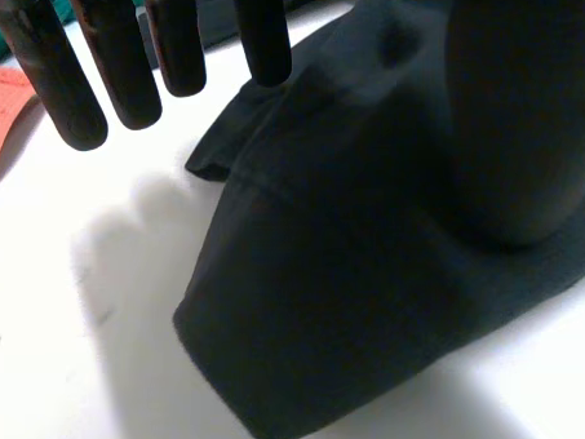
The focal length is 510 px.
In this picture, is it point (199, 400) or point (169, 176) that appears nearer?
point (199, 400)

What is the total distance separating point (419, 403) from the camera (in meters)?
0.113

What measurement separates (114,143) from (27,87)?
3.29 inches

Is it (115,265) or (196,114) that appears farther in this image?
(196,114)

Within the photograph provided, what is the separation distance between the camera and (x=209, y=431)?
0.120 metres

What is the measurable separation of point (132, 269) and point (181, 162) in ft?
0.178

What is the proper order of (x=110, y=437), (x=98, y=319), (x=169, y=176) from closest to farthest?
1. (x=110, y=437)
2. (x=98, y=319)
3. (x=169, y=176)

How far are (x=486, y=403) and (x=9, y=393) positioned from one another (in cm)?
12.5

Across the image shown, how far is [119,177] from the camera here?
0.205 m

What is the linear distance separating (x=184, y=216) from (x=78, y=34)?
0.877ft

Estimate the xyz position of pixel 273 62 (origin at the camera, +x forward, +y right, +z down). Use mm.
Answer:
(145, -6, -46)

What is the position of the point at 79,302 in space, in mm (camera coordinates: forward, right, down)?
(159, -68, 27)

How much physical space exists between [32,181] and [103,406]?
0.135m

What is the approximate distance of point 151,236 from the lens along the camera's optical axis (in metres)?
0.172

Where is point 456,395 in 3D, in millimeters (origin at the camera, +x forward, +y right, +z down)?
(112, 34, 37)

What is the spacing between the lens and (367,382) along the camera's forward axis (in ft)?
0.375

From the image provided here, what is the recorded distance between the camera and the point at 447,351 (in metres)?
0.116

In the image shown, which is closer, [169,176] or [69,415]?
[69,415]

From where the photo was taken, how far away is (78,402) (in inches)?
5.25

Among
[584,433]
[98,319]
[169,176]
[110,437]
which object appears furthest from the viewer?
[169,176]

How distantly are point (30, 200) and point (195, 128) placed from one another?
0.079 metres

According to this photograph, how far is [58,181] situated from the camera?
0.714ft

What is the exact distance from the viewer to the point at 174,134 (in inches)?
8.53
